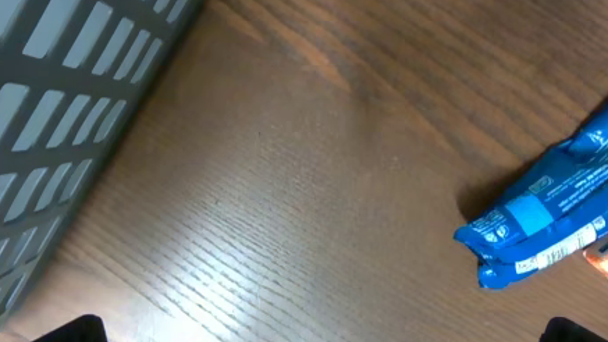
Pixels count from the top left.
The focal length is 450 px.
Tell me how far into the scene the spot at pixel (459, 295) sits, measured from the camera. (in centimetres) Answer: About 28.2 cm
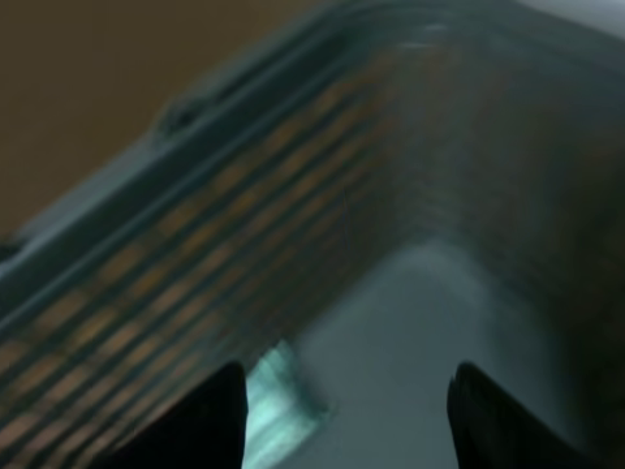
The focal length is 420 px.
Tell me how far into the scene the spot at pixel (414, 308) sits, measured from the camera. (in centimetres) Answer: About 37.5 cm
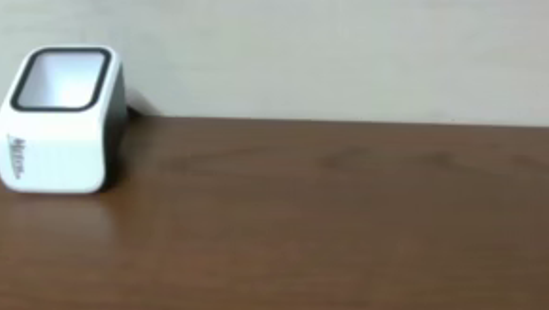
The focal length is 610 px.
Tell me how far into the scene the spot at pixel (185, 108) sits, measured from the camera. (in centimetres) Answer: About 62.0 cm
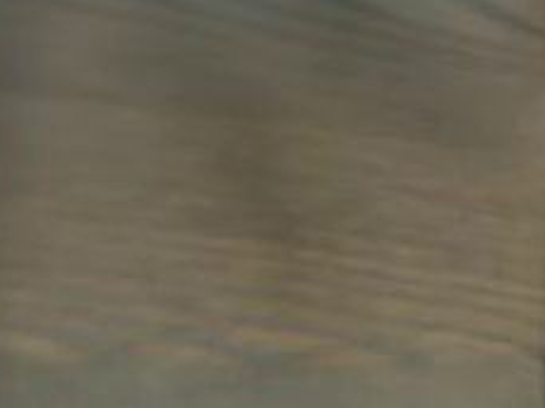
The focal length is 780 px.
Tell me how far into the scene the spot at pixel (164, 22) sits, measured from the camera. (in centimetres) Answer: About 48.1 cm
